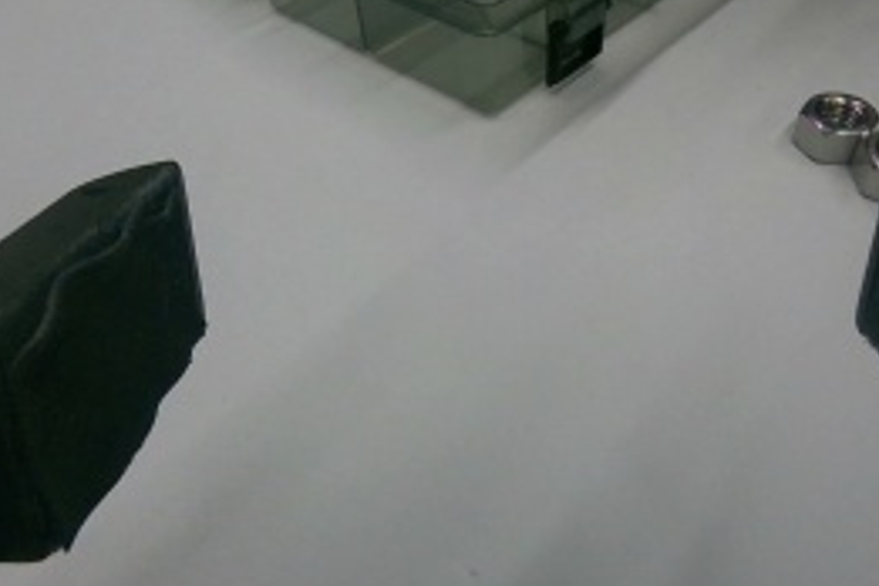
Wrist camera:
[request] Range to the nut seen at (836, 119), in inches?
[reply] I'd estimate 8.8 in.
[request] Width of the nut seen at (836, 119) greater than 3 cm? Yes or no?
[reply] No
